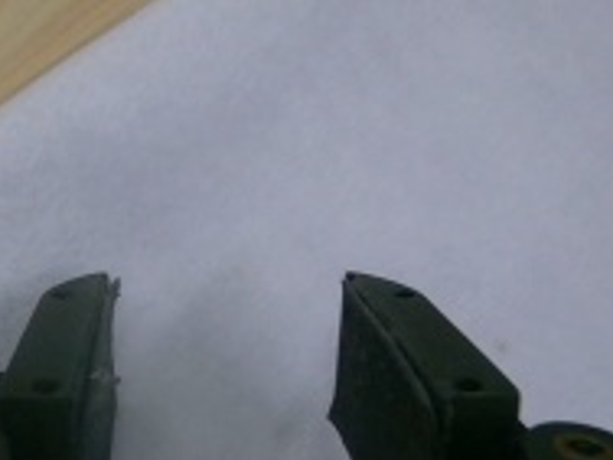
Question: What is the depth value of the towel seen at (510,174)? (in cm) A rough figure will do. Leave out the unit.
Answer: 20

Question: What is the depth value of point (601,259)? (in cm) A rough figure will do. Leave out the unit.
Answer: 19

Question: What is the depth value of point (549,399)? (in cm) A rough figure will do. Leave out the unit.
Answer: 16

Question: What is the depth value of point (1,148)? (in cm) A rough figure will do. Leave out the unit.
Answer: 12

